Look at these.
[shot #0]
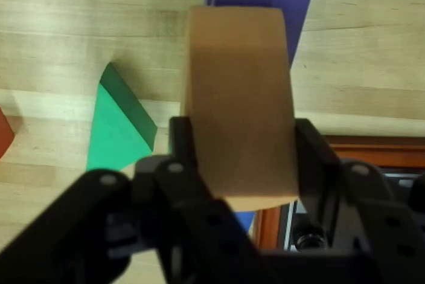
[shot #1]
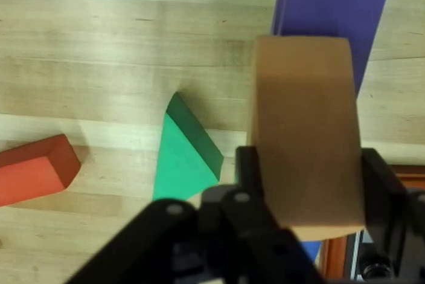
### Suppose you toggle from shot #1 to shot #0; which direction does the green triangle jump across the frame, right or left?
left

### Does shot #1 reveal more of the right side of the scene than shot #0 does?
no

